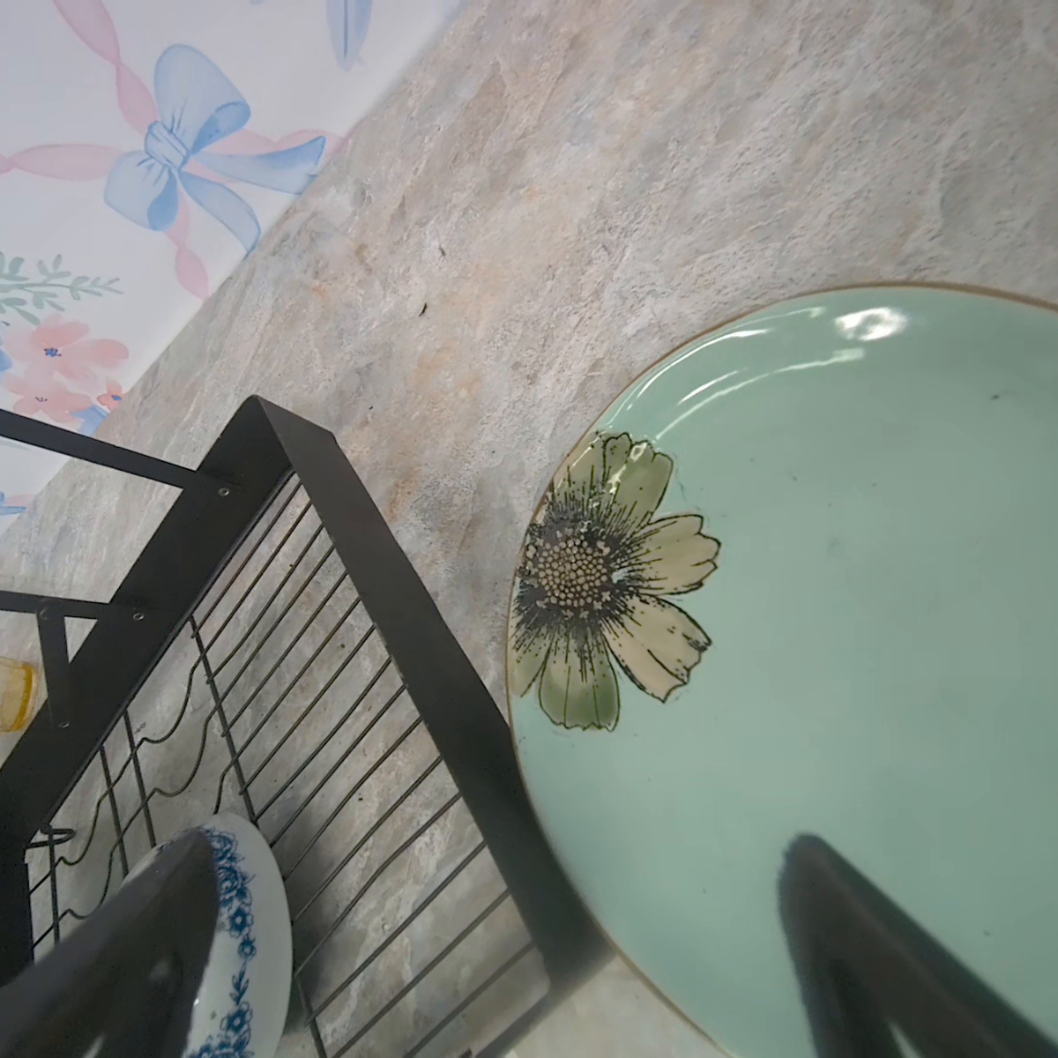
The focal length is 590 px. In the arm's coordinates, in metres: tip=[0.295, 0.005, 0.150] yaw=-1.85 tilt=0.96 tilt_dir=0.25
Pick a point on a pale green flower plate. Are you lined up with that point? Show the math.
Pale green flower plate: pixel (947, 597)
Spot straight below the gripper: (710, 802)
Error right in the image ~ 0.070 m
Error up in the image ~ 0.052 m
Image right, in the arm's axes = (cos(yaw), sin(yaw)) = (cos(-1.85), sin(-1.85)) = (-0.276, -0.961)
Image up, in the arm's axes = (-sin(yaw), cos(yaw)) = (0.961, -0.276)
Move = error right * image right + error up * image up = 0.070 * (-0.276, -0.961) + 0.052 * (0.961, -0.276) = (0.031, -0.082) m
New position = tip + move = (0.295, 0.005) + (0.031, -0.082) = (0.326, -0.077) m
Distance to move = sqrt(0.031**2 + (-0.082)**2) = 0.088 m
Lined up (within 0.02 m)? 0.088 >= 0.02, so no
